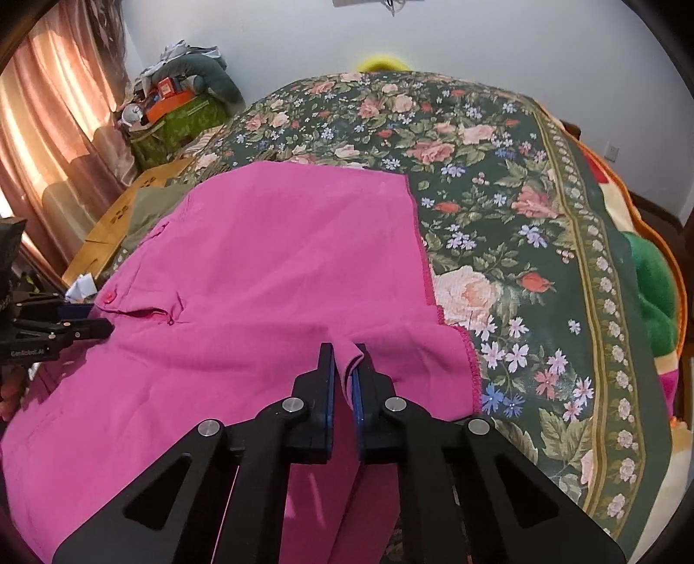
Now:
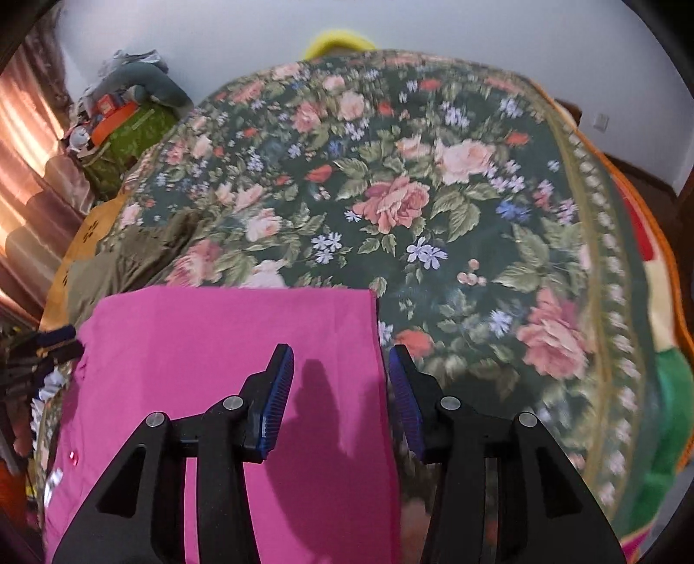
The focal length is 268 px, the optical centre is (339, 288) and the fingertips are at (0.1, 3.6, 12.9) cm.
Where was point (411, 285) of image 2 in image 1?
[444, 183]
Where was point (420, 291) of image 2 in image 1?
[450, 186]
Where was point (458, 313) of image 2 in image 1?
[473, 196]
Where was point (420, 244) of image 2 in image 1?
[449, 167]
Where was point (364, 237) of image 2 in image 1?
[414, 164]
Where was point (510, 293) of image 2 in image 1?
[504, 188]
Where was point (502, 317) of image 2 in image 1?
[500, 196]
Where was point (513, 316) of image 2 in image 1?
[507, 196]
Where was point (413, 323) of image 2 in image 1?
[446, 200]
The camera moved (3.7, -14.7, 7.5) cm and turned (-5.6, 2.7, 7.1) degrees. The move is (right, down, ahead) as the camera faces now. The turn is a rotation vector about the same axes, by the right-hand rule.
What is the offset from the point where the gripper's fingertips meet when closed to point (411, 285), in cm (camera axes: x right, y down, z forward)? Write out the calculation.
In image 1: (444, 183)
Lens distortion: too large to triangulate
Estimated depth ≈ 17.4 cm
Right of the camera = (x − centre x) × depth / focal length = (411 − 339) × 17.4 / 268 = 4.7 cm
Down from the camera = (y − centre y) × depth / focal length = (285 − 288) × 17.4 / 268 = -0.2 cm
From the fingertips = (right, down, depth) − fingertips = (4.7, -0.2, 17.4) − (0.1, 3.6, 12.9) = (4.6, -3.8, 4.5) cm
Is that point where the fingertips would close? no
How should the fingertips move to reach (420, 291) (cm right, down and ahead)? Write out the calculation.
In image 1: (450, 186)
Lens distortion: too large to triangulate
Estimated depth ≈ 16.9 cm
Right of the camera ≈ 5.3 cm
Down from the camera ≈ 0.2 cm
From the fingertips = (right, down, depth) − fingertips = (5.3, 0.2, 16.9) − (0.1, 3.6, 12.9) = (5.2, -3.4, 4.0) cm
Is that point where the fingertips would close? no
